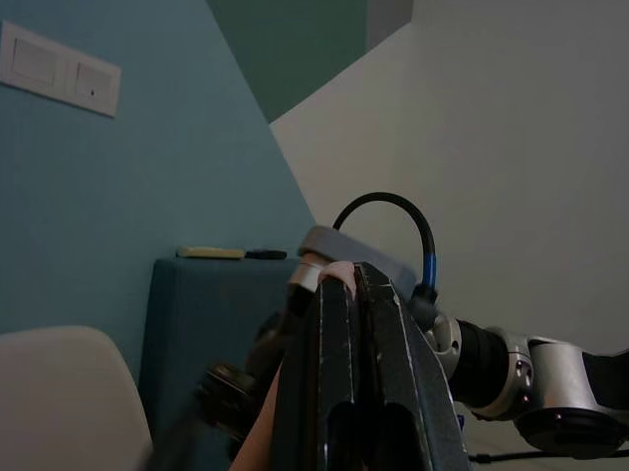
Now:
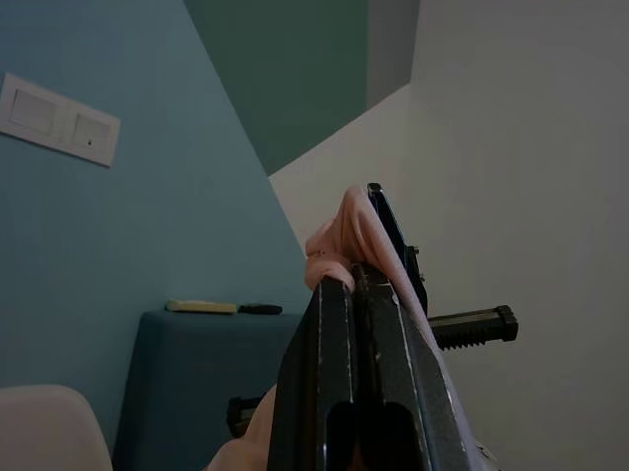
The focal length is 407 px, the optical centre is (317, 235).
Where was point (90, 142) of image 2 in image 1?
[92, 92]
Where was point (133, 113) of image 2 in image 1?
[133, 62]
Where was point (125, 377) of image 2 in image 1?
[143, 318]
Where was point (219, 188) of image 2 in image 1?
[222, 137]
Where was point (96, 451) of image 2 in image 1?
[122, 382]
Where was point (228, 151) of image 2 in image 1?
[229, 99]
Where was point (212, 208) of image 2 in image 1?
[216, 157]
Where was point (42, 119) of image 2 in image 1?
[43, 70]
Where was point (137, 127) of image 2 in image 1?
[138, 76]
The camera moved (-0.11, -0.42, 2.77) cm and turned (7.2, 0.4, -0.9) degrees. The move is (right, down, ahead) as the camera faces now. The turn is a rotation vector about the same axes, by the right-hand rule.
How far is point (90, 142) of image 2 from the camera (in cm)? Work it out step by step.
In image 1: (92, 92)
Lens distortion: small
Without the rotation = (92, 92) rotated by (-7.2, -0.4, 0.9) degrees = (98, 144)
Parallax in x = 98 - 90 = 8 px, too small to triangulate
Depth by eye ≈ 69.2 cm
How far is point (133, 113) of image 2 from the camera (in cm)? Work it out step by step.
In image 1: (133, 62)
Lens distortion: small
Without the rotation = (133, 62) rotated by (-7.2, -0.4, 0.9) degrees = (140, 116)
Parallax in x = 140 - 133 = 7 px, too small to triangulate
Depth by eye ≈ 74.4 cm
